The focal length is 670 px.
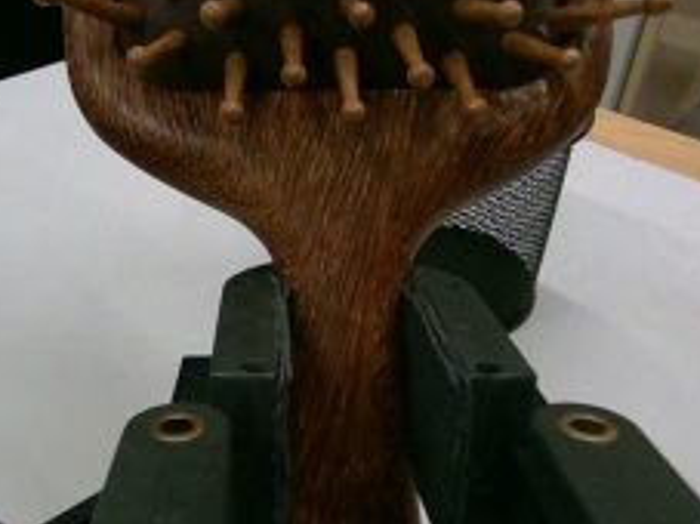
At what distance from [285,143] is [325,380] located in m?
0.032

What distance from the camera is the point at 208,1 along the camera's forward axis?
0.083m

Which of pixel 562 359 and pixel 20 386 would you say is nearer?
pixel 20 386

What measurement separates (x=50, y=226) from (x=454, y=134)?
1.056 ft

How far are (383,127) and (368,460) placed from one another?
0.146 ft

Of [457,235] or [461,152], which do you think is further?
[457,235]

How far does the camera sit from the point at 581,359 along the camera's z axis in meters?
0.300

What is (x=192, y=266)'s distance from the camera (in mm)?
338

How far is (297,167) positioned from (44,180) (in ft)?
1.179

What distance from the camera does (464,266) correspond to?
0.926 feet

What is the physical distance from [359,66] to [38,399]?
23.2 centimetres

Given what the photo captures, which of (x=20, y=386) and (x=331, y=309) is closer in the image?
(x=331, y=309)

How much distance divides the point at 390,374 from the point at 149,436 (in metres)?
0.036

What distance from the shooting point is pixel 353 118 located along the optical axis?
0.088 metres

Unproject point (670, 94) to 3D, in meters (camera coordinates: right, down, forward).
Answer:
(0.749, -0.395, 1.666)

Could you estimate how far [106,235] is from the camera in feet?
1.166

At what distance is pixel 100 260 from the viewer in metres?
0.339

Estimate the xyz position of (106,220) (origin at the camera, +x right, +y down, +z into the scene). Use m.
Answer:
(-0.138, -0.024, 0.367)

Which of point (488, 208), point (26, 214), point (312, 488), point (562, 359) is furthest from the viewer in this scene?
point (26, 214)

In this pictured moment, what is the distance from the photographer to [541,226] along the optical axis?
283 mm

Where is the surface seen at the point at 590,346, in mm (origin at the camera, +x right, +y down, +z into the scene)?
(105, 38, 306)

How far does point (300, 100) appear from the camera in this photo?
9.1cm

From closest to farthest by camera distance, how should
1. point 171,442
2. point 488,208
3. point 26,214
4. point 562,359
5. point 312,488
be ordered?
point 171,442 → point 312,488 → point 488,208 → point 562,359 → point 26,214
